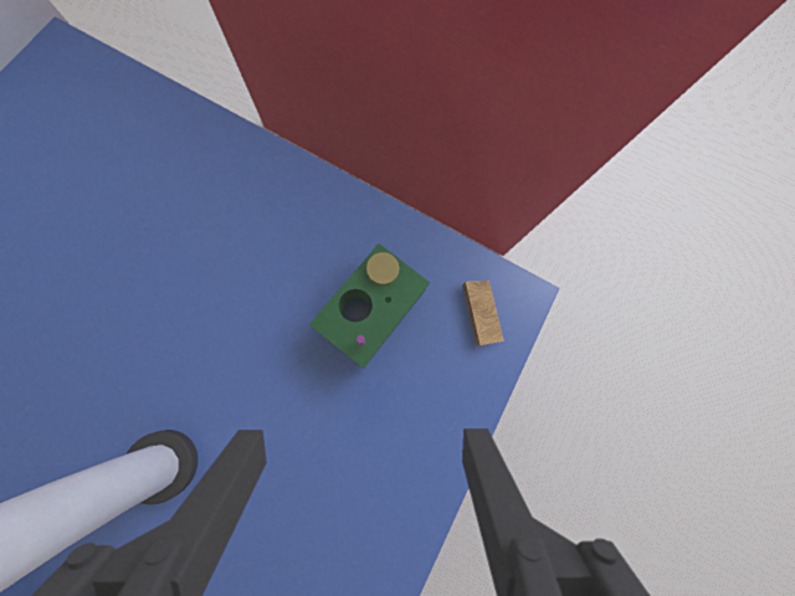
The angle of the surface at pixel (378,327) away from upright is 90°.
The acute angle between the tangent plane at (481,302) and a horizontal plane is 27°.
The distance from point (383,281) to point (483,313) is 17 centimetres.
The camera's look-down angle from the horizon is 78°.
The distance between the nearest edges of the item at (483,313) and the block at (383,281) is 6 centimetres.
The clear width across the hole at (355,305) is 5 centimetres.
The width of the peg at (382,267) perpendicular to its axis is 4 centimetres.
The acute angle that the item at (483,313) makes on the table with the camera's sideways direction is 79°.
